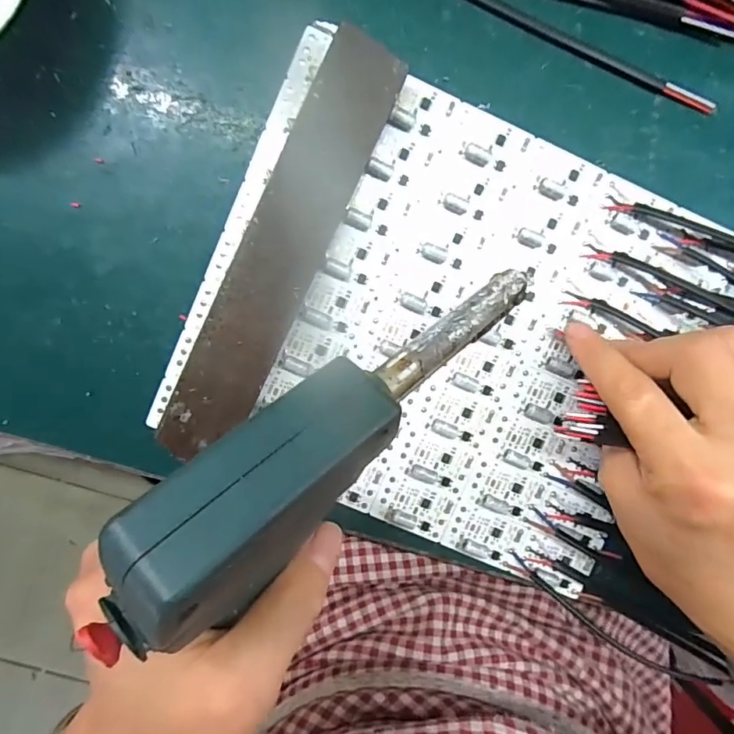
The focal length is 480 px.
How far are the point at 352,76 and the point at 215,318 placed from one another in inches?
4.73

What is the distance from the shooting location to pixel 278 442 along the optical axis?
125mm

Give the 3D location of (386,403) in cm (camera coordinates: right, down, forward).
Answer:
(0.5, 1.0, 13.9)

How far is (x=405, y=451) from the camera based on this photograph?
0.245m

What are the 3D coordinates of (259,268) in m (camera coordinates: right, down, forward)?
(-0.047, -0.043, 0.213)

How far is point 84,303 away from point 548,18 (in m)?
0.259

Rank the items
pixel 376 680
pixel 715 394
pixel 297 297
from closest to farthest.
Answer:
1. pixel 715 394
2. pixel 297 297
3. pixel 376 680

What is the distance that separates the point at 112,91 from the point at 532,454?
26.7 centimetres

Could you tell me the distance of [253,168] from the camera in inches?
8.93

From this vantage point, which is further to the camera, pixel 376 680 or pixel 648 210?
pixel 376 680

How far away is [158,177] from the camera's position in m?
0.227

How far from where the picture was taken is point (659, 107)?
235mm

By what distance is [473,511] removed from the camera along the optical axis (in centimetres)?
24.9

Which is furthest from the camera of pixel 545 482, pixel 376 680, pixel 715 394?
pixel 376 680

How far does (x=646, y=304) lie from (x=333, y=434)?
19.3 cm

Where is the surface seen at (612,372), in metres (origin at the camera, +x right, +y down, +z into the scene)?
(0.101, 0.002, 0.199)

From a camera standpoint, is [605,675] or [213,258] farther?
[605,675]

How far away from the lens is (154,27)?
22.3 cm

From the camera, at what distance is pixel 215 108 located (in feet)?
0.745

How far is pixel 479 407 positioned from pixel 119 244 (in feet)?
0.631

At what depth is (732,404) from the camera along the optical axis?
0.174 m

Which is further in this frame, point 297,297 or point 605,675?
point 605,675

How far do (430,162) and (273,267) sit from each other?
91 mm
